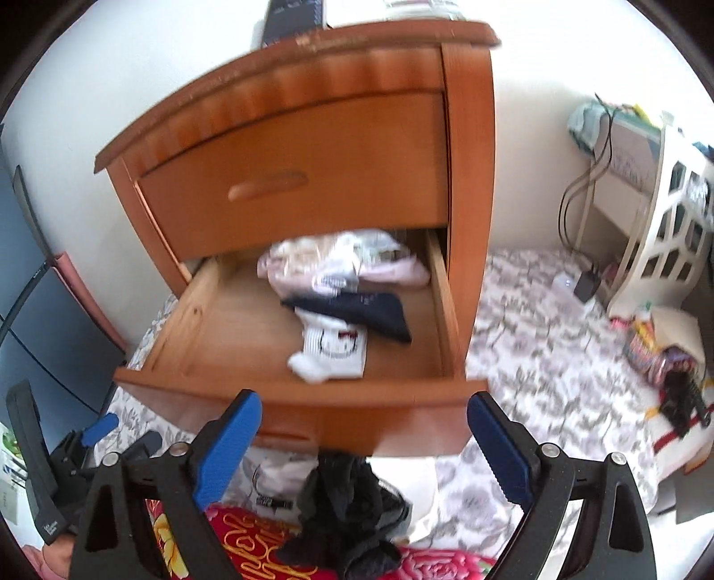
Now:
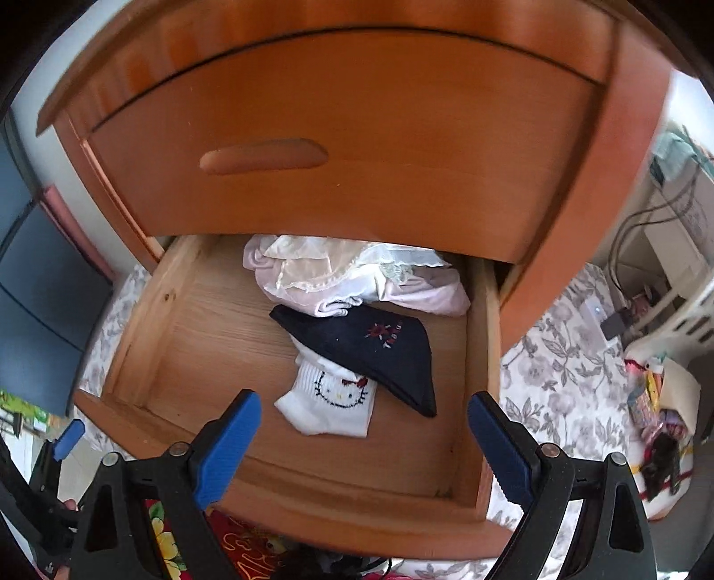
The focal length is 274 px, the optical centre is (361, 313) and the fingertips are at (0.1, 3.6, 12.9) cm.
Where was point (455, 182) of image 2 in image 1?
[384, 176]
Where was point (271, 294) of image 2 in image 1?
[281, 282]
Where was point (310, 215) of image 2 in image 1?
[301, 219]
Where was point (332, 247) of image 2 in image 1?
[319, 241]
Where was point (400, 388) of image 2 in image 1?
[381, 325]
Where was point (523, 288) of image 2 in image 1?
[455, 243]
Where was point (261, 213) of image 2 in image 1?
[269, 225]
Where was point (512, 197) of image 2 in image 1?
[420, 178]
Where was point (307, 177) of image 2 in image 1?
[297, 193]
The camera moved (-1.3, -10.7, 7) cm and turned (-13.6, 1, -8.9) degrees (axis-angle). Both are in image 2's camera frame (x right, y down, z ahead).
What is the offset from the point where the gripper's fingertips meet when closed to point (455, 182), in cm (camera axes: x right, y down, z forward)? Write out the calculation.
Same point in image 1: (384, 176)
Lens distortion: too large to triangulate
Estimated depth ≈ 13.9 cm
Right of the camera ≈ 5.4 cm
Down from the camera ≈ -7.6 cm
Offset = (right, down, depth) - fingertips = (5.4, -7.6, 13.9) - (0.1, 3.6, 12.9) = (5.3, -11.2, 1.0) cm
Between the fingers? no
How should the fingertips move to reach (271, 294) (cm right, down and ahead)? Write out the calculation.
Same point in image 1: (281, 282)
Lens distortion: small
Corrected for the turn = (281, 282) rotated by (13.6, -1, 8.9) degrees = (282, 199)
Shift in y = 199 - 294 = -95 px
Pixels from centre = 199 - 313 = -114 px
Depth = (focal length × move down - pixels from centre × move ahead) / shift = (274 × (-10.7) - (-114) × 7) / (-95) = (-2931.8 - (-798)) / (-95) = -2133.8 / (-95) = 22.5 cm
Right of the camera ≈ -7.7 cm
Down from the camera ≈ -1.7 cm
Offset = (right, down, depth) - fingertips = (-7.7, -1.7, 22.5) - (0.1, 3.6, 12.9) = (-7.8, -5.3, 9.6) cm
Between the fingers? no
